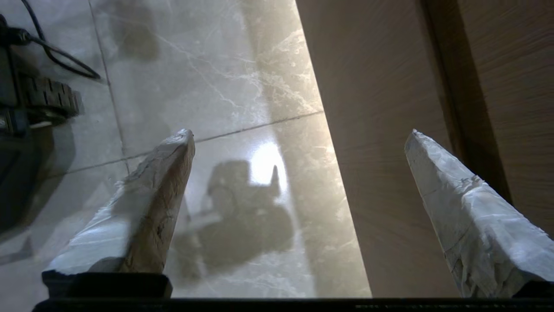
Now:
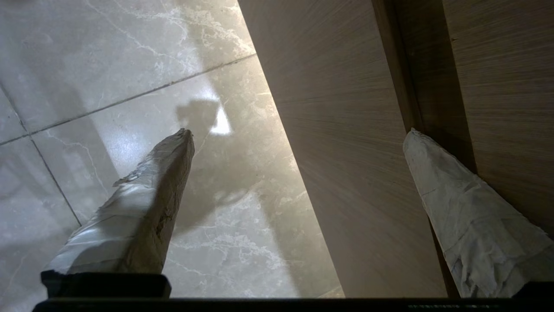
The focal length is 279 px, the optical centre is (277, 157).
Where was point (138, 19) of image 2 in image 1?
[225, 78]
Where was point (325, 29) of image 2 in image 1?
[393, 91]
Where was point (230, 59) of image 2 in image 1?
[293, 115]
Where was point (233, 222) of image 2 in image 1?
[276, 262]
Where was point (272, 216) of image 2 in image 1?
[314, 263]
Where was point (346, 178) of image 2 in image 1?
[400, 208]
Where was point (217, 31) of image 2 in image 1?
[286, 92]
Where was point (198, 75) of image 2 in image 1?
[265, 126]
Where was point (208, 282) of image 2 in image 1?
out of view
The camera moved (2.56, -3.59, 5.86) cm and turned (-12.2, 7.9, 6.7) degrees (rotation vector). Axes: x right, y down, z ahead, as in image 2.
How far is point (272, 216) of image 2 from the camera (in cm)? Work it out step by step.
Match in image 1: (314, 263)
Lens distortion: small
With the camera's turn undone = (314, 263) rotated by (12.2, -7.9, -6.7) degrees = (282, 196)
Shift in y = 196 - 216 = -20 px
Pixels from centre = 196 - 157 = 39 px
Depth = (focal length * move down - pixels from centre * move ahead) / shift = (279 * (-3.59) - 39 * 5.86) / (-20) = (-1001.61 - 228.54) / (-20) = -1230.15 / (-20) = 61.5 cm
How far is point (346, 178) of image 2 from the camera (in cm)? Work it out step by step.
Match in image 1: (400, 208)
Lens distortion: small
With the camera's turn undone = (400, 208) rotated by (12.2, -7.9, -6.7) degrees = (357, 135)
Shift in y = 135 - 178 = -43 px
Pixels from centre = 135 - 157 = -22 px
Depth = (focal length * move down - pixels from centre * move ahead) / shift = (279 * (-3.59) - (-22) * 5.86) / (-43) = (-1001.61 - (-128.92)) / (-43) = -872.69 / (-43) = 20.3 cm
